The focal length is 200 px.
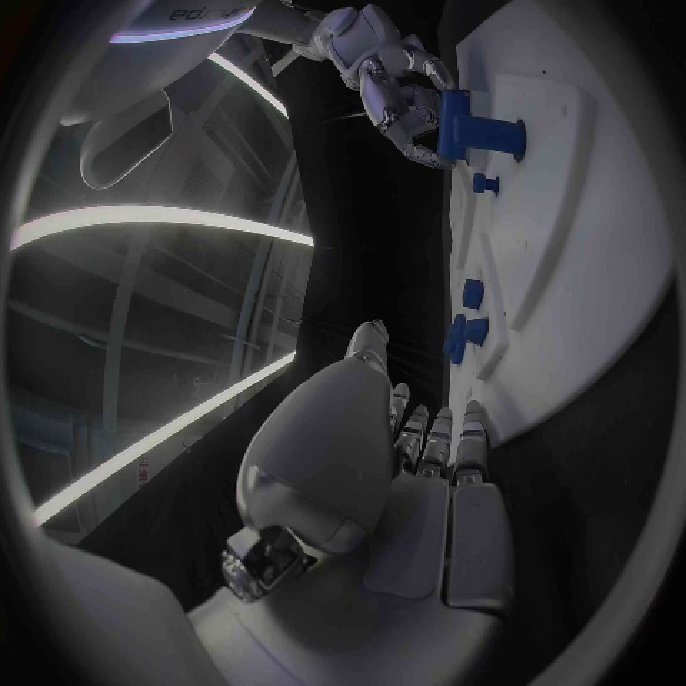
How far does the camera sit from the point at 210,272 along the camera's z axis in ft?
5.999

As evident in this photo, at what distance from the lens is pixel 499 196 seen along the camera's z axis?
0.094 metres

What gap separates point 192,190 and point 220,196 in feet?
1.299

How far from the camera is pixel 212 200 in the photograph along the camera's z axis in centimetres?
180.3

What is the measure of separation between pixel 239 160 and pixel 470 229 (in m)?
3.019

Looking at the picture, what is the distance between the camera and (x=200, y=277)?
173.7cm

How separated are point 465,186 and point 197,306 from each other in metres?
2.399

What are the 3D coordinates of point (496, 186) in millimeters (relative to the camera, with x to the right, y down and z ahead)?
(106, -88, 94)

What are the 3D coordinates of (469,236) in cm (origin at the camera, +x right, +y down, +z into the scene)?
(15.5, -10.8, 20.1)

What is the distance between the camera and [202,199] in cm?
168.7

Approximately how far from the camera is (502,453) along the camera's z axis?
94mm

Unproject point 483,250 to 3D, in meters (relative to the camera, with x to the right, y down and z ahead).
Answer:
(0.117, -0.063, 0.133)

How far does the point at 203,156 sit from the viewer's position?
59.98 inches

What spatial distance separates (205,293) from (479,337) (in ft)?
7.974

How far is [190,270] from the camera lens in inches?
63.52

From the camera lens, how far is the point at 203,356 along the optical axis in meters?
1.983

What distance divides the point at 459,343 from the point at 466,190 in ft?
0.485
